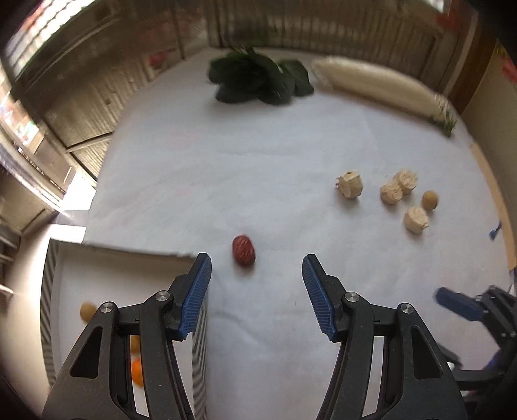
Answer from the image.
**Question:** Would turning the camera right reduce the error in centring the long white radish?
**Answer:** Yes.

**Question:** If you removed whichever of the date or the long white radish is further left in the image, which would remain?
**Answer:** The long white radish.

**Question:** Of the statements the long white radish is nearer or the date is nearer, regarding closeness to the lens, which one is an error?
**Answer:** The long white radish is nearer.

